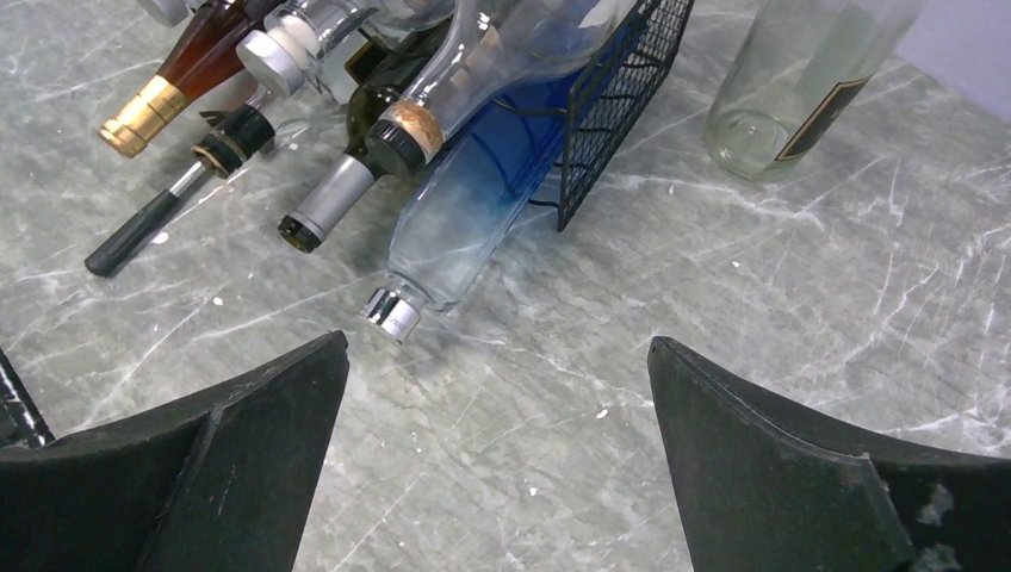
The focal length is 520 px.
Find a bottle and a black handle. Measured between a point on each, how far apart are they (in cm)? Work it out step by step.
Bottle: at (202, 64), depth ≈ 40.3 cm
Black handle: at (124, 243), depth ≈ 39.2 cm
Gap across the image ≈ 15.1 cm
Depth gap = 40.3 - 39.2 = 1.1 cm
Straight-line distance = √(gap across the image² + depth gap²) = √(15.1² + 1.1²) = 15.1 cm
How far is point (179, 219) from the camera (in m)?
0.41
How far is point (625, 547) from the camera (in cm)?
31.8
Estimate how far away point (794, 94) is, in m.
0.33
